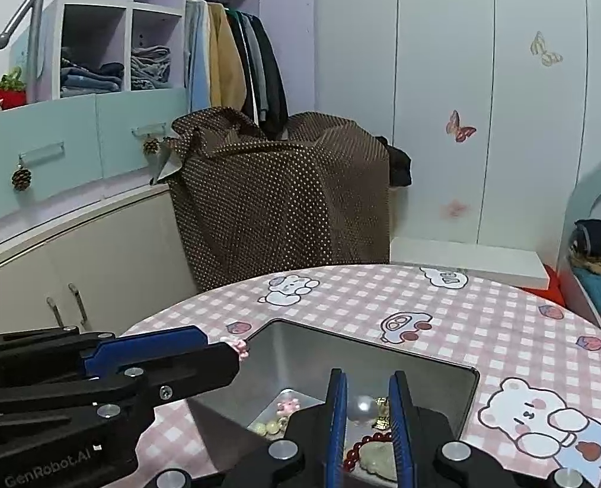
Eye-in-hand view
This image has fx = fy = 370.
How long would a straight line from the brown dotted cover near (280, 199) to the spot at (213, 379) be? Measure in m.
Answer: 0.776m
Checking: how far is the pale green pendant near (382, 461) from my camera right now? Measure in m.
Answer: 0.190m
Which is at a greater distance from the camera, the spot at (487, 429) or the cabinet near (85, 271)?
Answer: The cabinet near (85, 271)
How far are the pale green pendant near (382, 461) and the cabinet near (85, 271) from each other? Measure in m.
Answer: 0.811m
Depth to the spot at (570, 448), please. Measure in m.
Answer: 0.169m
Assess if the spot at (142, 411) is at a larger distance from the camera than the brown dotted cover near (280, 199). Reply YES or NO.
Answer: NO
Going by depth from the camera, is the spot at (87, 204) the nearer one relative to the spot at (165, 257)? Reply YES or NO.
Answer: YES
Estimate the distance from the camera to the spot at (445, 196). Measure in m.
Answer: 1.439m
